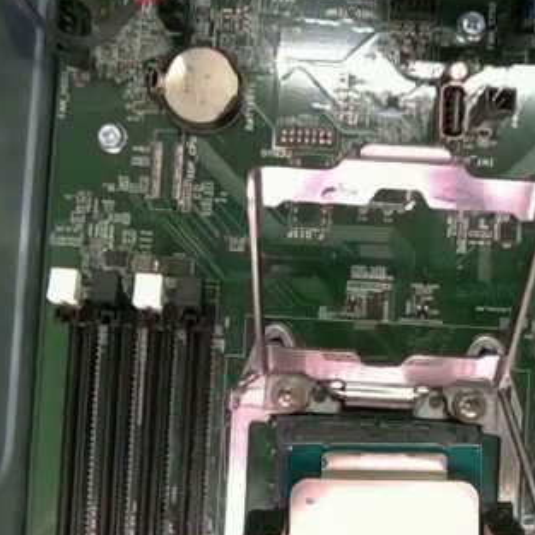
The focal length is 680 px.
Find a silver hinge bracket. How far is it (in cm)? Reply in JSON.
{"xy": [383, 385], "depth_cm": 17.1}
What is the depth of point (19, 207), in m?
0.171
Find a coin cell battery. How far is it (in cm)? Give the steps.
Location: (199, 88)
Edges: (171, 58), (228, 115)
Apparent size = sqrt((228 - 171)**2 + (115 - 58)**2) = 81 px
True size ~ 2.1 cm
Distance = focal length * true size / apparent size = 680 * 2.1 / 81 = 17.6 cm
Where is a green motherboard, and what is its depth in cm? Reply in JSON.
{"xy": [364, 288], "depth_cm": 18.0}
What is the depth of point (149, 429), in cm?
17.5
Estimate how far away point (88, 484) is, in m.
0.175
